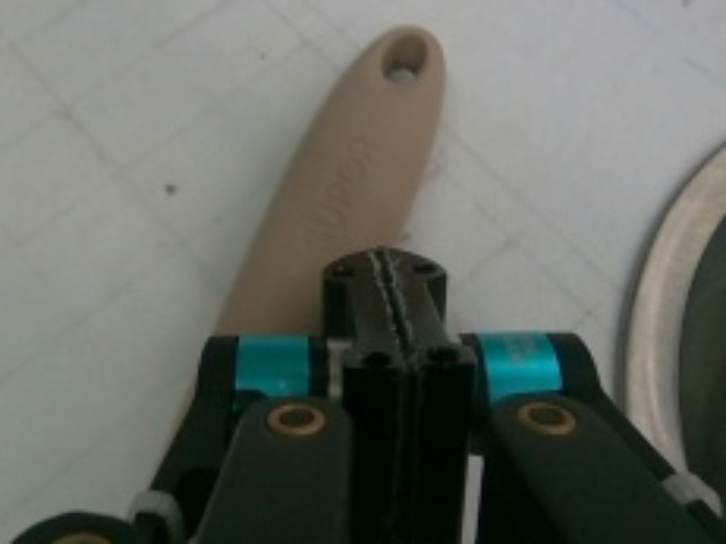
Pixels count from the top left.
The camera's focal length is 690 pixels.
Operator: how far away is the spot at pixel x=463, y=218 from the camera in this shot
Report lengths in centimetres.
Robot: 13.1 cm
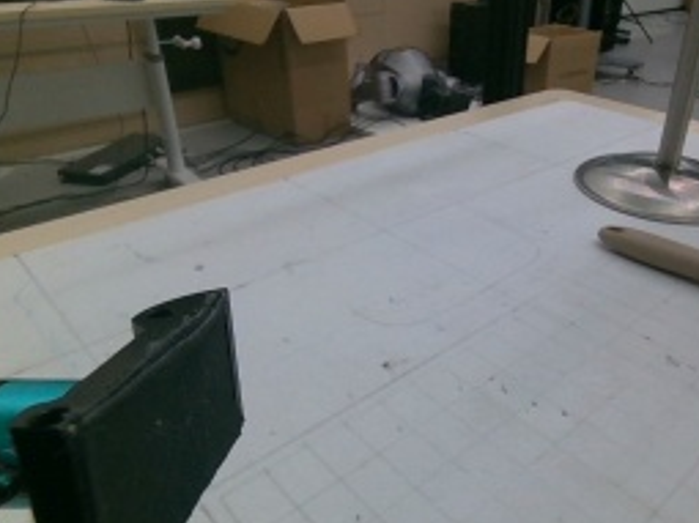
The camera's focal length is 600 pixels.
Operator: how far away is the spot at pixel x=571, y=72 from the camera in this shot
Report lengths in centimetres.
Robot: 268.5 cm
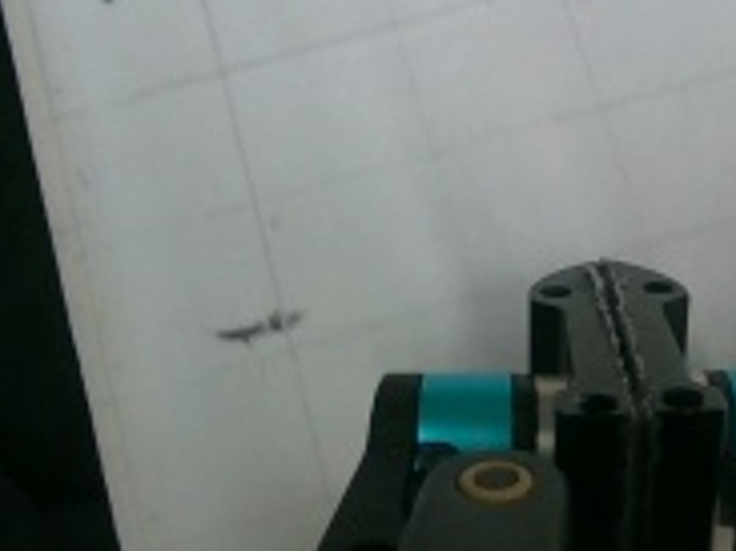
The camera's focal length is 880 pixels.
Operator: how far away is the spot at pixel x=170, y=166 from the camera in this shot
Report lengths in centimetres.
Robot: 12.2 cm
